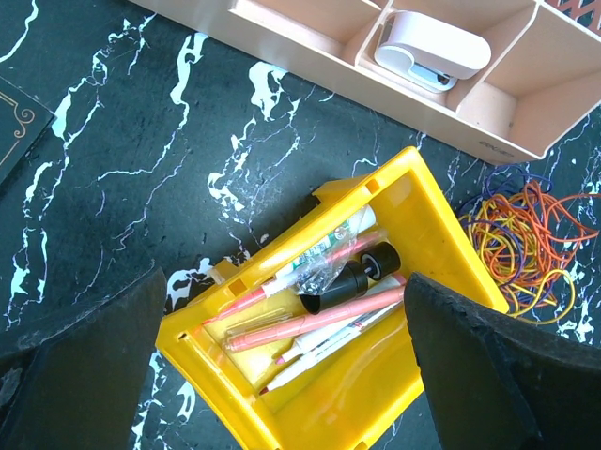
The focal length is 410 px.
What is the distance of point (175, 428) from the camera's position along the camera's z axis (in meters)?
0.263

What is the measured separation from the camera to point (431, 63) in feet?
0.859

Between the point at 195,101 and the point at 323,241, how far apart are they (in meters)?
0.124

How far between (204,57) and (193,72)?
0.012 m

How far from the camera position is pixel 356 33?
0.861 ft

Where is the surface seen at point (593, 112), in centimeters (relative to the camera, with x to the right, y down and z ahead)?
(26.7, -10.2, 37.5)

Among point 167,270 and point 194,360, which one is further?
point 167,270

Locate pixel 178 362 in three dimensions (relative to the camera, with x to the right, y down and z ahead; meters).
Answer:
(-0.070, 0.079, 0.229)

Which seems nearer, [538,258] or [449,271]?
[449,271]

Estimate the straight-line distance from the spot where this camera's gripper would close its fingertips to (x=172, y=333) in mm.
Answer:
99

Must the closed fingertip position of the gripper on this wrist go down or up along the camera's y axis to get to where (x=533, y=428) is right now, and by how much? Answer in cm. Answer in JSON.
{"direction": "down", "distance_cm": 1.6}

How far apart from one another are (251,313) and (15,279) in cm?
14.4

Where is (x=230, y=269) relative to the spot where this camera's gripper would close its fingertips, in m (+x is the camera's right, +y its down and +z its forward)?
(-0.034, 0.007, 0.091)

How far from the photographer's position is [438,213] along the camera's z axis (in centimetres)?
23.0

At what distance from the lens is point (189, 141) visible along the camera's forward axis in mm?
262

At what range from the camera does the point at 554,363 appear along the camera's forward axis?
6.6 cm

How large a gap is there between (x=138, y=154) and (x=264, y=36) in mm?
107

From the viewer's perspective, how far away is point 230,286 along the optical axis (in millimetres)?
195

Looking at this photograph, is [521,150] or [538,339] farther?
[521,150]

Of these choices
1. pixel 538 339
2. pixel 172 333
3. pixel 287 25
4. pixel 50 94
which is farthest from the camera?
pixel 287 25

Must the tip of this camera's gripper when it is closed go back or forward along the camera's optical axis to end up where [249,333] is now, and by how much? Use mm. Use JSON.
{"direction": "forward", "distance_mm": 117}

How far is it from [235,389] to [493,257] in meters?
0.188

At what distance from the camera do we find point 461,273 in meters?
0.244

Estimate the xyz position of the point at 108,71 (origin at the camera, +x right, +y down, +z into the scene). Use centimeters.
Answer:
(-11.9, -9.5, 24.6)

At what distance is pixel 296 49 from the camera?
9.83 inches

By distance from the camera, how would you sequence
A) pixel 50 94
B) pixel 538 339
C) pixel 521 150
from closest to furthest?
pixel 538 339
pixel 50 94
pixel 521 150

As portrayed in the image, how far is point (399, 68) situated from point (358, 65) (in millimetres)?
28
